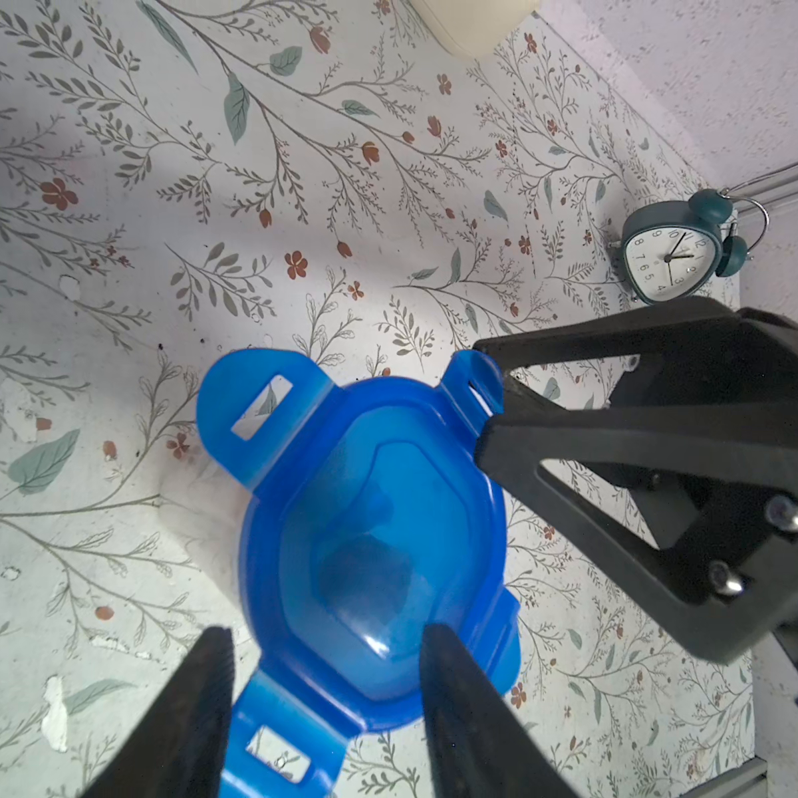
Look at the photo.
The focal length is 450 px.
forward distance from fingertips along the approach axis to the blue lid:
2.9cm
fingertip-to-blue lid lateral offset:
1.0cm right
